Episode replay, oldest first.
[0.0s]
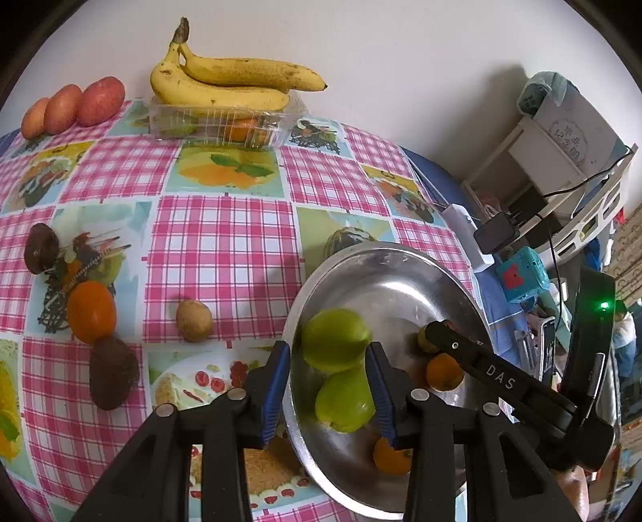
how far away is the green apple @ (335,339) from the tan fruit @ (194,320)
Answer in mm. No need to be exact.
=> 83 millimeters
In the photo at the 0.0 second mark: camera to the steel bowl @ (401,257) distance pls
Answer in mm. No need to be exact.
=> 220 millimeters
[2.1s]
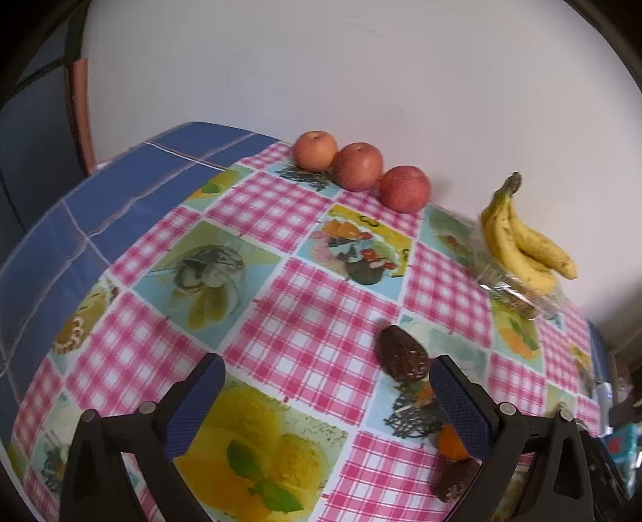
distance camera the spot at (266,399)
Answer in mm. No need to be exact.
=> 167 millimeters
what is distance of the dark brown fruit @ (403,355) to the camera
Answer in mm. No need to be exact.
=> 181 millimeters
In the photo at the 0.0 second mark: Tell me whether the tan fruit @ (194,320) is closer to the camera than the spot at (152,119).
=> Yep
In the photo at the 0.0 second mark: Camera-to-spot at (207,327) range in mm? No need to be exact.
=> 137 millimeters
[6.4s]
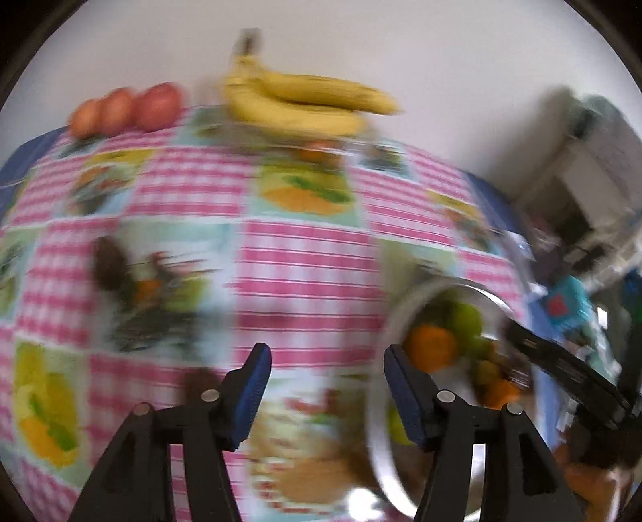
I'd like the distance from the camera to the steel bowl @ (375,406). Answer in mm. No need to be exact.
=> 139 millimeters
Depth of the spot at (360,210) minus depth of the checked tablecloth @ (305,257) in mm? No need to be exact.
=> 45 millimeters
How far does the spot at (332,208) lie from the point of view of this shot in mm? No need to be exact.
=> 237 millimeters
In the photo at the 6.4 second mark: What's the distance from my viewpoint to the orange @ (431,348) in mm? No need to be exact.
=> 176 millimeters
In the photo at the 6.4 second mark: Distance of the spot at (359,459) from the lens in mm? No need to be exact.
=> 147 millimeters
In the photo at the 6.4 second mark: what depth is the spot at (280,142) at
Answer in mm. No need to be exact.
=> 224 millimeters
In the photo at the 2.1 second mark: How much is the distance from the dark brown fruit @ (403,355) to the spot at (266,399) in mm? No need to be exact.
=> 111 millimeters
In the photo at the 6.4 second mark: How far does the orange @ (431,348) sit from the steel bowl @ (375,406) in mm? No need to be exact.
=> 69 millimeters
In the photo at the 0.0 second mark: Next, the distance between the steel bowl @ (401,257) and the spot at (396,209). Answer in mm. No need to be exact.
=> 97 millimeters
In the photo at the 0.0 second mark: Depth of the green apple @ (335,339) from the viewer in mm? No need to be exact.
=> 128 millimeters
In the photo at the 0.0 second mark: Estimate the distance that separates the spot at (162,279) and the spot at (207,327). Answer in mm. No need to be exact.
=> 53 millimeters
